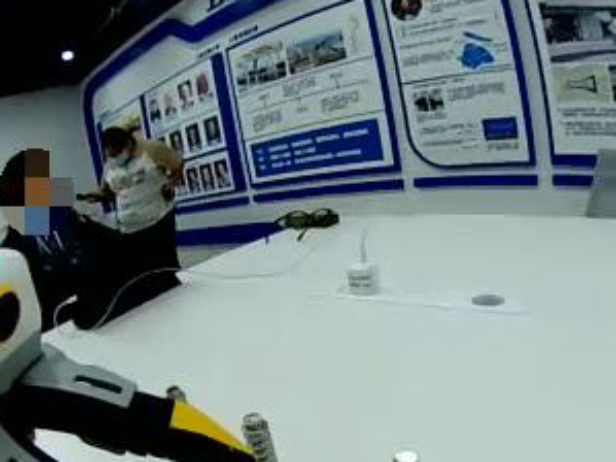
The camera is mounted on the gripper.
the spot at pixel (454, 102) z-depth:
2.14 m
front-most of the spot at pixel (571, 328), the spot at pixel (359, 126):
the spot at pixel (571, 328)
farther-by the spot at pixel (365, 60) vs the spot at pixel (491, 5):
0.53 m
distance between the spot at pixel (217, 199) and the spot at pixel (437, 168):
1.87 m
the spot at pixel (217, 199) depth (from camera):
3.50 m
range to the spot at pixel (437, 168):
2.30 m
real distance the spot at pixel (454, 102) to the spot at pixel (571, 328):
1.99 m
